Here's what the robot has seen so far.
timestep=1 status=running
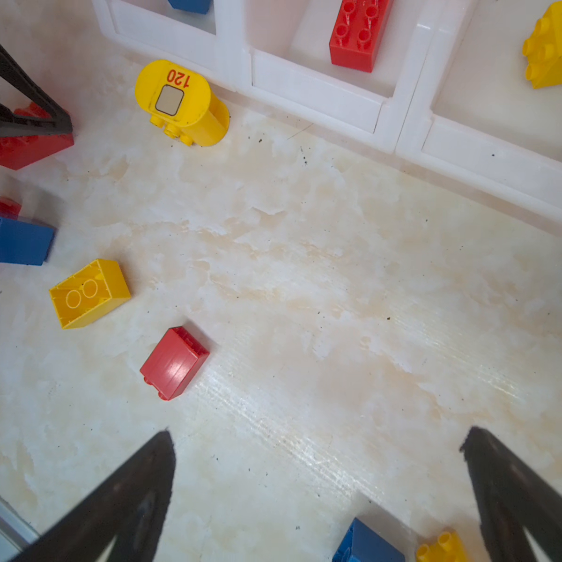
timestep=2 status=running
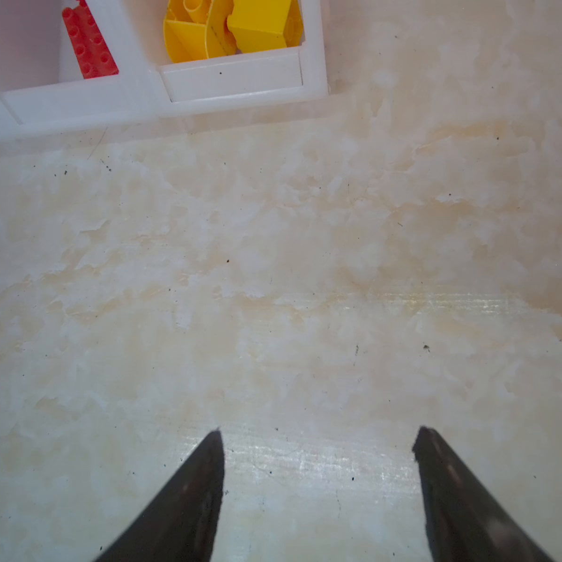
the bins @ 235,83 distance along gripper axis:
168 mm
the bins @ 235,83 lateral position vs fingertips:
Left by 51 mm
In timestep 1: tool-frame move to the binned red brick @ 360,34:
Right by 31 mm, up by 124 mm, forward by 196 mm
